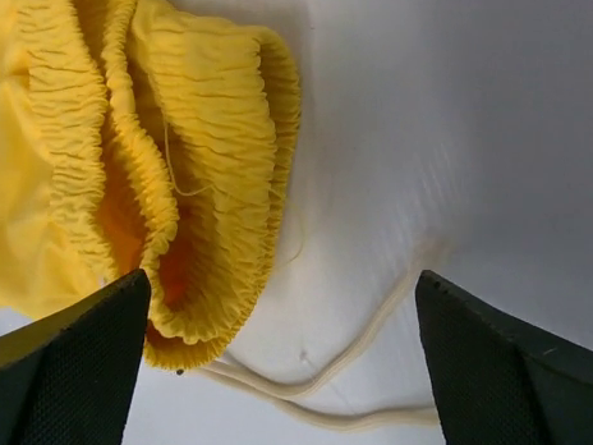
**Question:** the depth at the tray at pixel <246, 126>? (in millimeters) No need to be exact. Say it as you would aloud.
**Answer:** No tray in view

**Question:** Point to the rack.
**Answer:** Not visible

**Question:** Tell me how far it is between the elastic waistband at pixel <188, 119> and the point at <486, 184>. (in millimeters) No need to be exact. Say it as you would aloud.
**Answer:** Ninety-eight millimetres

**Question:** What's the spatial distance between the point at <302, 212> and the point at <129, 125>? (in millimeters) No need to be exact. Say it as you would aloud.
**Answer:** Seventy-two millimetres

